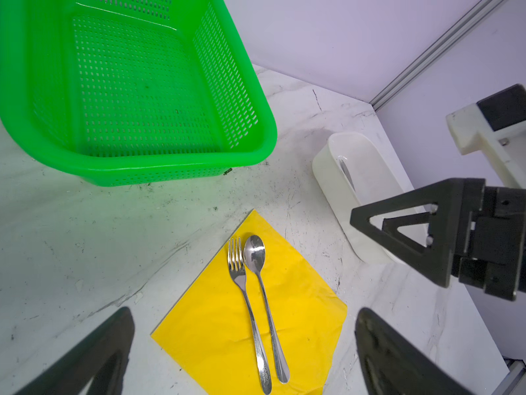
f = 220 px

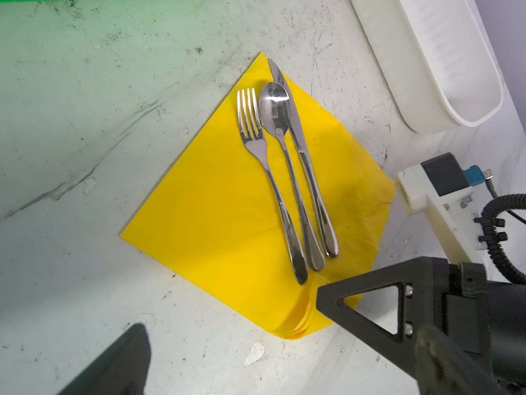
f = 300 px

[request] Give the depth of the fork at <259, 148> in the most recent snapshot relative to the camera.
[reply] roughly 26.9 cm
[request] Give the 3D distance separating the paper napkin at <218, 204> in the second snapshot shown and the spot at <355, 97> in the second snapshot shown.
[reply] roughly 20.7 cm
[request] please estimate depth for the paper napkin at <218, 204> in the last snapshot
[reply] roughly 24.5 cm
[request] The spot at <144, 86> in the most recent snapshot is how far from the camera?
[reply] roughly 23.7 cm
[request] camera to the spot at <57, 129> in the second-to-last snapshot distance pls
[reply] roughly 21.0 cm
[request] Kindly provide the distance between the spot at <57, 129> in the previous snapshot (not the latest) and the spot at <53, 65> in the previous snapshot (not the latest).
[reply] roughly 9.0 cm
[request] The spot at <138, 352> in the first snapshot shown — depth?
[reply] roughly 20.9 cm
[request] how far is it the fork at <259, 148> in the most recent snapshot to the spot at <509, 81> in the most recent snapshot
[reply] roughly 62.3 cm
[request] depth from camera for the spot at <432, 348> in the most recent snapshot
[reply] roughly 8.5 cm
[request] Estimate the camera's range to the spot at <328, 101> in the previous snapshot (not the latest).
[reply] roughly 62.4 cm
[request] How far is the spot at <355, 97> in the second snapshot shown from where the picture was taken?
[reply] roughly 34.0 cm
